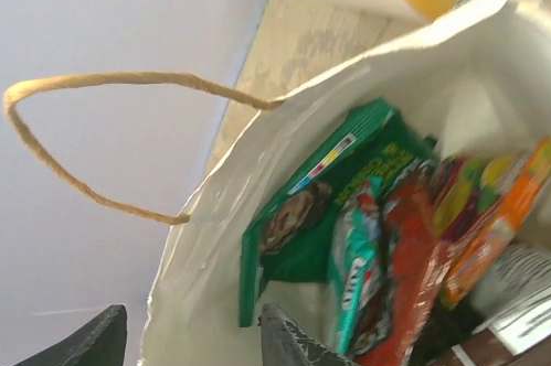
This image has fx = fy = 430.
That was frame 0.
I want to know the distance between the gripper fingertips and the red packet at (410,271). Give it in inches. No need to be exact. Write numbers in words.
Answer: six inches
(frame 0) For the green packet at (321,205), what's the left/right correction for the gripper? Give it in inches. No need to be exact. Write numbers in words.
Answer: four inches right
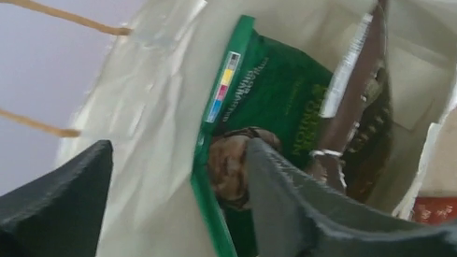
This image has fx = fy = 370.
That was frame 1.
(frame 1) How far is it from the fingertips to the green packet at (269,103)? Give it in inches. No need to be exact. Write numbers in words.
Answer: seven inches
